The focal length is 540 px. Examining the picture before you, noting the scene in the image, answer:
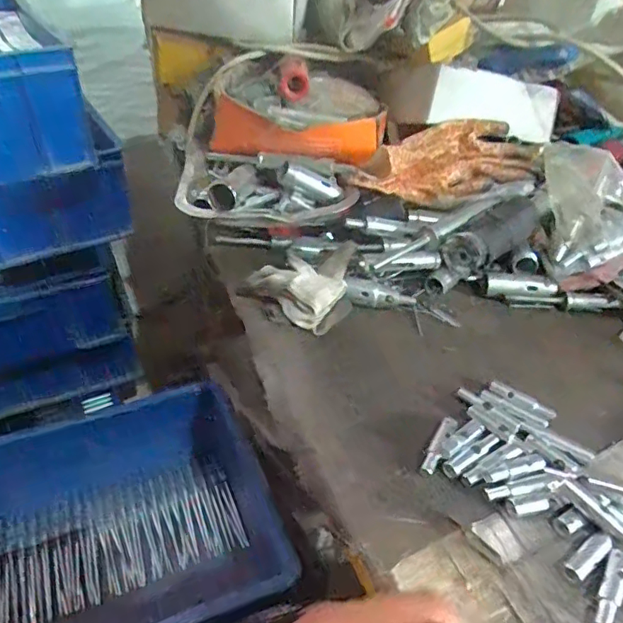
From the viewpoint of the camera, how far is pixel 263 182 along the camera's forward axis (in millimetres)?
578

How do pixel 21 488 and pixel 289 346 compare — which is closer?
pixel 289 346

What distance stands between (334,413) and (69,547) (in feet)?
1.404

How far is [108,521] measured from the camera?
0.646m

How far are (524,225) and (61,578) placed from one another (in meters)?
0.638

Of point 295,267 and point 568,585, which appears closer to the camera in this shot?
point 568,585

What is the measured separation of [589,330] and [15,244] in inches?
28.48

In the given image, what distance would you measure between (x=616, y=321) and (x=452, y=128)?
0.865 ft

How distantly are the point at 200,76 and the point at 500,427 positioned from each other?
0.515 metres

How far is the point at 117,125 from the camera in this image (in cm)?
105.3

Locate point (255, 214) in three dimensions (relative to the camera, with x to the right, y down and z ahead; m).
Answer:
(-0.056, -0.098, 0.543)

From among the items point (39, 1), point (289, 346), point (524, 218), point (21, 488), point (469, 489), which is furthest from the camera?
point (39, 1)

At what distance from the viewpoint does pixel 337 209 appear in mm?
535

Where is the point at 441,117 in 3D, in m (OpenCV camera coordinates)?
(0.145, -0.217, 0.606)

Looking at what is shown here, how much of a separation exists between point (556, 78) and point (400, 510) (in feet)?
1.772

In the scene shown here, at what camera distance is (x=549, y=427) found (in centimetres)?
40.2

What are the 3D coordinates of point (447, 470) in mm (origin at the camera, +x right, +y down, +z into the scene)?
(92, 107, 364)

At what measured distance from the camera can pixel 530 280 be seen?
53.1 cm

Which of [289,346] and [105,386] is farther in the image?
[105,386]

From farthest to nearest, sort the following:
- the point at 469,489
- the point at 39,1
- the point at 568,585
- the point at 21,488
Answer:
the point at 39,1
the point at 21,488
the point at 469,489
the point at 568,585

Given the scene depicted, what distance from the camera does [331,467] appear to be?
14.28 inches

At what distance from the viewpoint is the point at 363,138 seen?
1.863 ft

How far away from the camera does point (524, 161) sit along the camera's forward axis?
0.597 m
